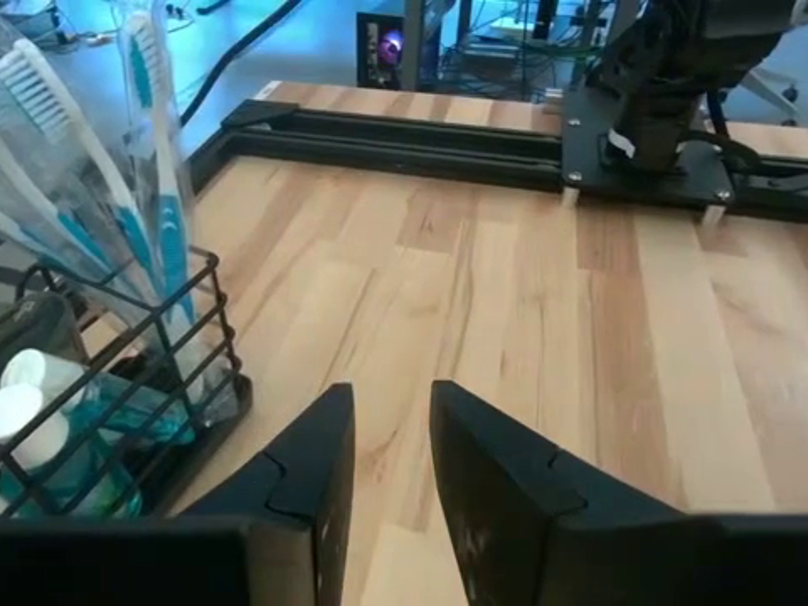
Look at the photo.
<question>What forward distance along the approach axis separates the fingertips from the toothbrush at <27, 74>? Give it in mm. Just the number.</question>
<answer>97</answer>
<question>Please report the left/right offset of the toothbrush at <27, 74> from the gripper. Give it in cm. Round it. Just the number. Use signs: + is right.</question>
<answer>-12</answer>
